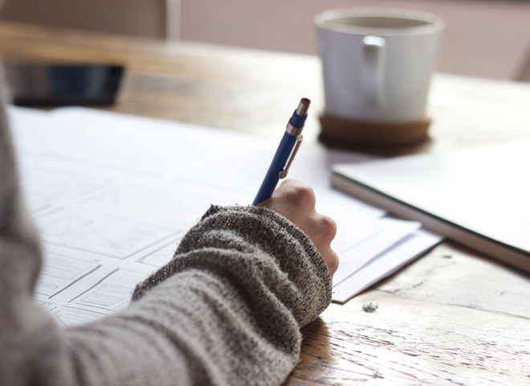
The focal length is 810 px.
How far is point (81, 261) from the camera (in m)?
0.466
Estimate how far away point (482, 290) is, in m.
0.454
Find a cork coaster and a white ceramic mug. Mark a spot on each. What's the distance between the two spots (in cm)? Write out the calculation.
Cork coaster: at (371, 133), depth: about 65.3 cm
White ceramic mug: at (377, 63), depth: about 61.6 cm
Gap in the image plane: about 5.0 cm
Depth gap = 65.3 - 61.6 = 3.7 cm
Distance = sqrt(gap in the image plane^2 + depth gap^2) = sqrt(5.0^2 + 3.7^2) = 6.2 cm
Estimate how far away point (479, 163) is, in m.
0.577
